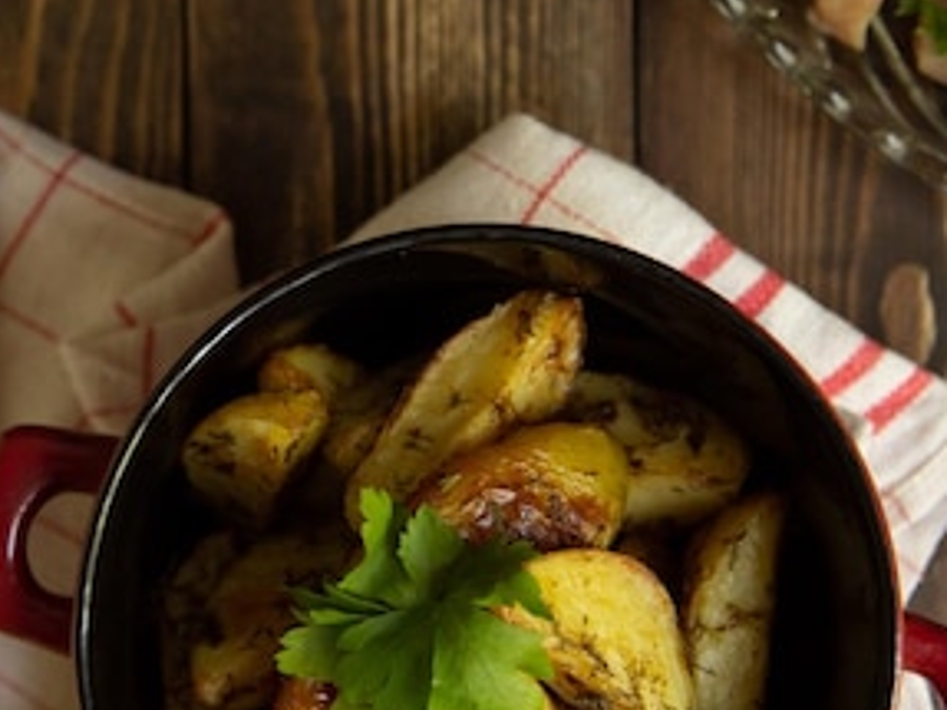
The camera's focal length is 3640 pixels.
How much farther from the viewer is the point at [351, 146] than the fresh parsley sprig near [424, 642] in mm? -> 180 millimeters.
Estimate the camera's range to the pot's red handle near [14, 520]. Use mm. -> 772 millimeters.
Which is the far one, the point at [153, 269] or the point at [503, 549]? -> The point at [153, 269].
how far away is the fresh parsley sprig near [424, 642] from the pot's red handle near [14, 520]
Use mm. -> 109 millimeters.
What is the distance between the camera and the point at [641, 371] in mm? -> 783 millimeters.
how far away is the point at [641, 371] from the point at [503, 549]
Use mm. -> 89 millimeters.
